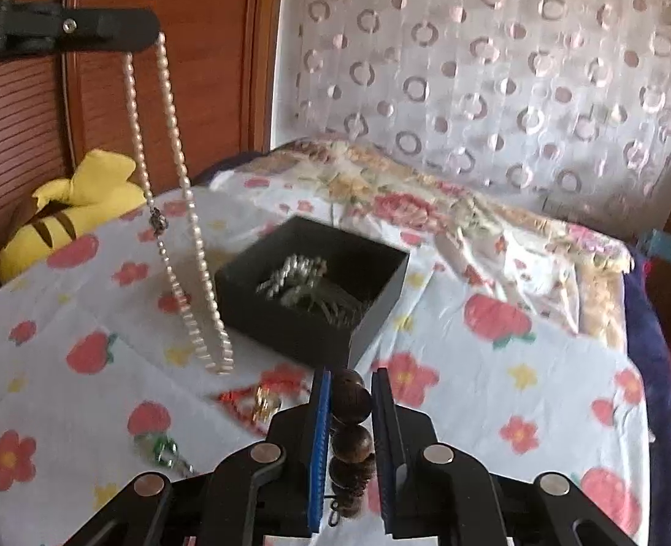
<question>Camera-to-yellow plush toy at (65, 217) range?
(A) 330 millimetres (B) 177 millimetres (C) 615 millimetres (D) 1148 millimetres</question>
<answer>C</answer>
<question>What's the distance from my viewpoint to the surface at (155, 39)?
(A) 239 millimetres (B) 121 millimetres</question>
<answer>B</answer>
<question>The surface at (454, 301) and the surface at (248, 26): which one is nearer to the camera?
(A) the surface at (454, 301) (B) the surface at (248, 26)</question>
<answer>A</answer>
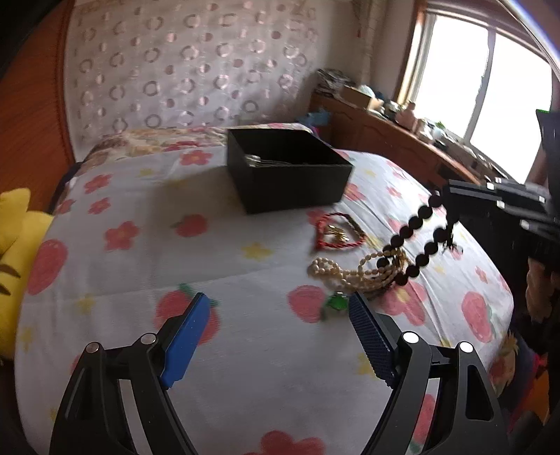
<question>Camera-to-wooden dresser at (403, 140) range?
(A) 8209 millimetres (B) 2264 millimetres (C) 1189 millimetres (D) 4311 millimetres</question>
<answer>C</answer>
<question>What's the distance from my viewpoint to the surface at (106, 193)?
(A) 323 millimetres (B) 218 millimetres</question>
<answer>B</answer>
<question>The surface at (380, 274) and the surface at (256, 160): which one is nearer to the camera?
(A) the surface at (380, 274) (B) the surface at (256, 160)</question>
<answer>A</answer>
